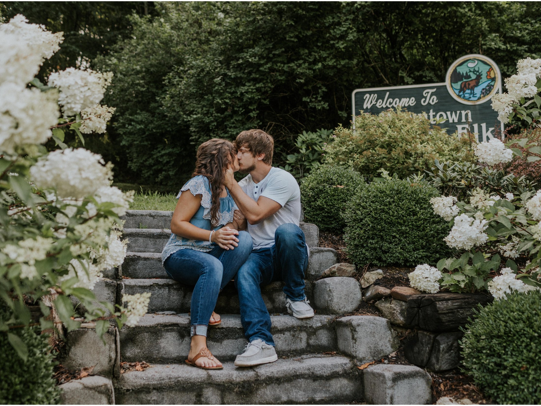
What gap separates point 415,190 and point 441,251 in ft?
1.57

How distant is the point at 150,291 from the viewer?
104 inches

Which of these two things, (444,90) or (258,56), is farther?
(258,56)

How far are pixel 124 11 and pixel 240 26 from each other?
25.2 feet

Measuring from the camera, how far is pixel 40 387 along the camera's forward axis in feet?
5.19

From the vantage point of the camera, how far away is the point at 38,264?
130 centimetres

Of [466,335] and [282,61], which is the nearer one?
[466,335]

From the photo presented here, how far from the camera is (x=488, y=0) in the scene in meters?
6.46

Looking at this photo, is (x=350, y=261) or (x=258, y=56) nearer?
(x=350, y=261)

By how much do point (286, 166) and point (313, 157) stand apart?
0.38m

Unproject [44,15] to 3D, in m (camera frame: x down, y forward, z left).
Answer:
(-5.34, 11.01, 6.43)

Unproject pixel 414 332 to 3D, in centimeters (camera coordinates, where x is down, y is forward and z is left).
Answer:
(83, 252, -93)

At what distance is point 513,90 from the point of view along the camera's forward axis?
249 centimetres

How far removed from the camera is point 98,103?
1754mm

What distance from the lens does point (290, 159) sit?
507cm

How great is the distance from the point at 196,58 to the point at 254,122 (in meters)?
1.86

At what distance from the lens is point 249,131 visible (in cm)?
294

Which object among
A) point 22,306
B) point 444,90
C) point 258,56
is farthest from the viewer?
point 258,56

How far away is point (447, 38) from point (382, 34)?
3.65 feet

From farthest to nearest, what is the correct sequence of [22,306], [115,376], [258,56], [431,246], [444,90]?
[258,56]
[444,90]
[431,246]
[115,376]
[22,306]

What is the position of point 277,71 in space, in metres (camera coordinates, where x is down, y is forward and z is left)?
(-2.10, 6.25, -0.12)

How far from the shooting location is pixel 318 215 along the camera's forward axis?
3.79 meters

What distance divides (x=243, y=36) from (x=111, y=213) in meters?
5.56
